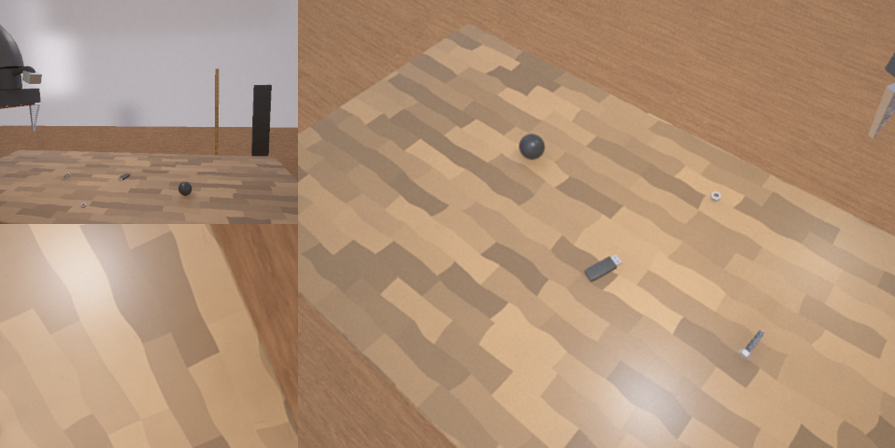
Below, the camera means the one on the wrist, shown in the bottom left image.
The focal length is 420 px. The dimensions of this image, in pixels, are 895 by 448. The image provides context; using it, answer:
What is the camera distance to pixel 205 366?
1.147 feet

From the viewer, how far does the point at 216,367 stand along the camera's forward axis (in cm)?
34.9

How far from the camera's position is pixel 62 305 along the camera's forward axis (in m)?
0.347

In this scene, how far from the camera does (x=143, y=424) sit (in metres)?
0.365

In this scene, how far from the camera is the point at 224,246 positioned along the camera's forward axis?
1.129m

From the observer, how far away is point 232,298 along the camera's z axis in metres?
0.336

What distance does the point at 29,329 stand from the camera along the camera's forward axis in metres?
0.353

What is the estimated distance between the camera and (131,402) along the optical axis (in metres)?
0.361
